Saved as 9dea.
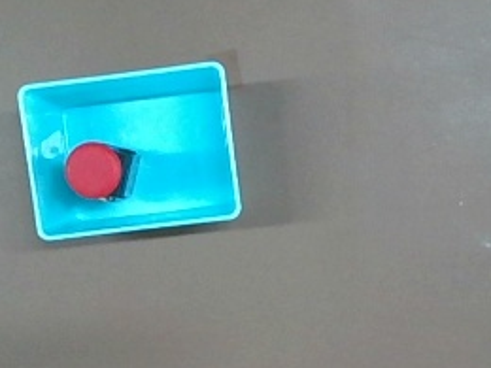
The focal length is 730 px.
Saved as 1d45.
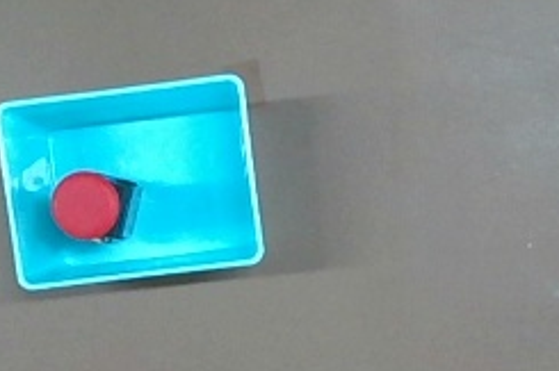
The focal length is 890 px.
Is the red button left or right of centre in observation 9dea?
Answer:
left
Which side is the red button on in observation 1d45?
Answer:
left
